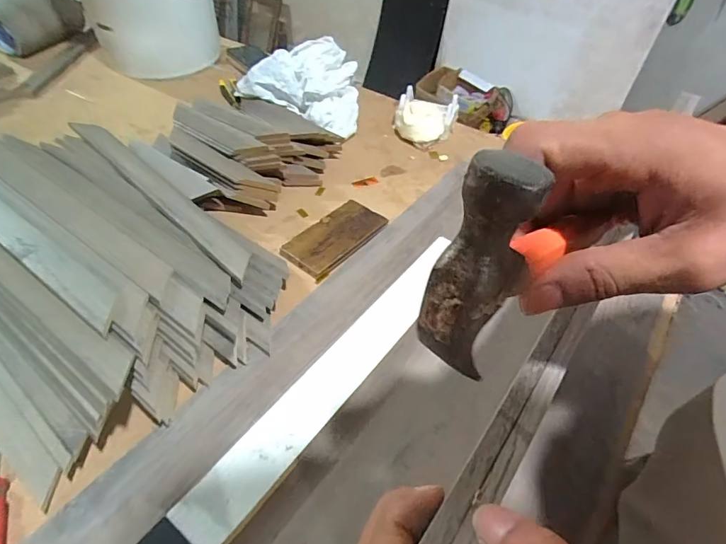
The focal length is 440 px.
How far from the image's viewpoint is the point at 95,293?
1.429 ft

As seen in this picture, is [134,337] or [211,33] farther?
[211,33]

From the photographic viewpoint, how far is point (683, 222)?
16.0 cm

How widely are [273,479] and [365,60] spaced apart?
102.67 inches

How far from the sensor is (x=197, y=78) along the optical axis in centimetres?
97.1

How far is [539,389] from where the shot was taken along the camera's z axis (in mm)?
214

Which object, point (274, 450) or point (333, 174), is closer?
point (274, 450)

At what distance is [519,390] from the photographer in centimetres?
21.2

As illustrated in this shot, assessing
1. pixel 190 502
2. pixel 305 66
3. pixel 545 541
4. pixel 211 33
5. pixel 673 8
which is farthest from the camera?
pixel 673 8

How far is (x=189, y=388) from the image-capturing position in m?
0.461

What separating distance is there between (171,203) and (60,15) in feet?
2.549

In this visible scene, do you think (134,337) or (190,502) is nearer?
(190,502)

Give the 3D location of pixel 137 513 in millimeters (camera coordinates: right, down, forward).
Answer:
(-196, 210, 376)

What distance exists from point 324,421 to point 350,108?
2.049ft

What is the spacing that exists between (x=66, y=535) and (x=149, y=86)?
2.952 ft

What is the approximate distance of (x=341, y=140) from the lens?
30.55 inches

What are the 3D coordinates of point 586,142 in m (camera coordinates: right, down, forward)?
(0.078, -0.046, 0.155)

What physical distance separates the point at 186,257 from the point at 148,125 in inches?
18.03

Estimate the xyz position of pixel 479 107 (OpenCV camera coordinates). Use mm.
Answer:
(542, -772, 2055)

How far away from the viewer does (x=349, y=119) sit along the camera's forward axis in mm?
827

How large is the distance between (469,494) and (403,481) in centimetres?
24.4

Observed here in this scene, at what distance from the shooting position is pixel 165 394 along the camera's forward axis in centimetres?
42.9

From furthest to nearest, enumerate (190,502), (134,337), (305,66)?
1. (305,66)
2. (134,337)
3. (190,502)
